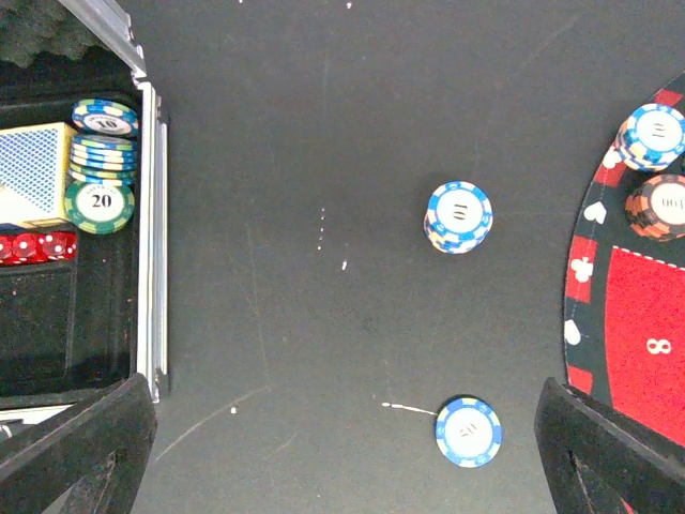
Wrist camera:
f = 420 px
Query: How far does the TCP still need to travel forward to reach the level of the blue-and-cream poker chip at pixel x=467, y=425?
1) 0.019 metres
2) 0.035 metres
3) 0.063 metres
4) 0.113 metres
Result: 4) 0.113 metres
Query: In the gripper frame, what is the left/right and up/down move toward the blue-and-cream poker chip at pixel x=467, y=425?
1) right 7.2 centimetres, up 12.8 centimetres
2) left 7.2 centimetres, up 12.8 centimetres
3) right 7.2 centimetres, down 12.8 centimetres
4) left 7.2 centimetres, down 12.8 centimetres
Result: 3) right 7.2 centimetres, down 12.8 centimetres
